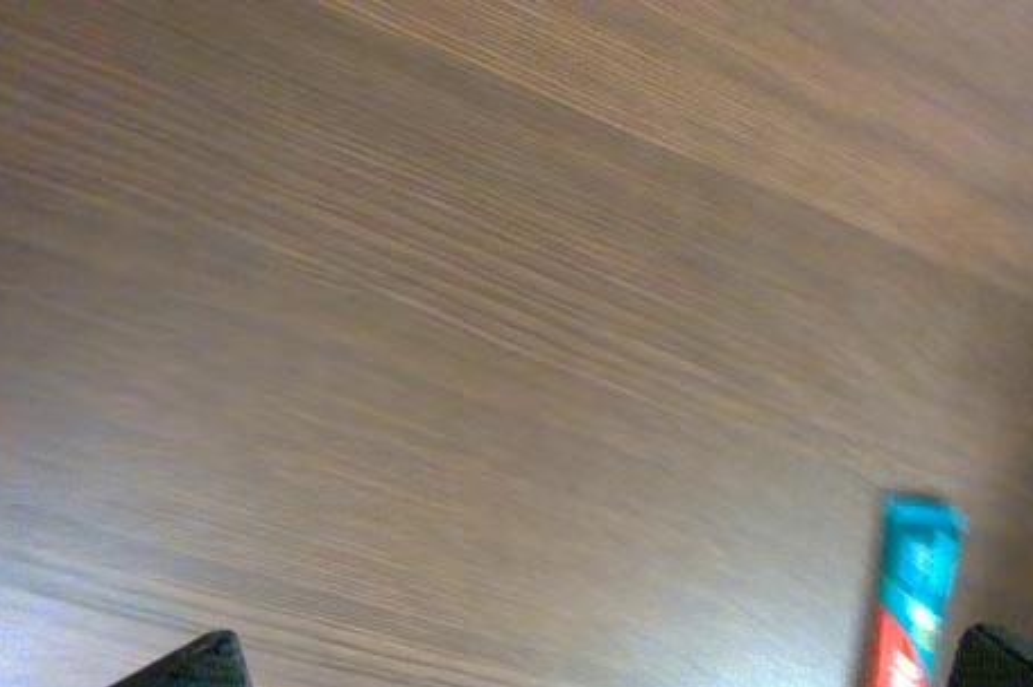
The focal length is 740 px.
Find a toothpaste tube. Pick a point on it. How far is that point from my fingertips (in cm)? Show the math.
Where the fingertips would meet: at (603, 668), depth ≈ 9.5 cm
Toothpaste tube: at (921, 520), depth ≈ 34.2 cm
Ahead = object depth - fingertip depth = 34.2 - 9.5 = 24.7 cm
Right of the fingertips ≈ 14.6 cm
Down from the fingertips ≈ 1.9 cm
Distance = √(ahead² + right² + down²) = √(24.7² + 14.6² + 1.9²) = 28.8 cm
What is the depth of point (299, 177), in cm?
30.0
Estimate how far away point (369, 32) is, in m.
0.297
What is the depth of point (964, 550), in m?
0.354
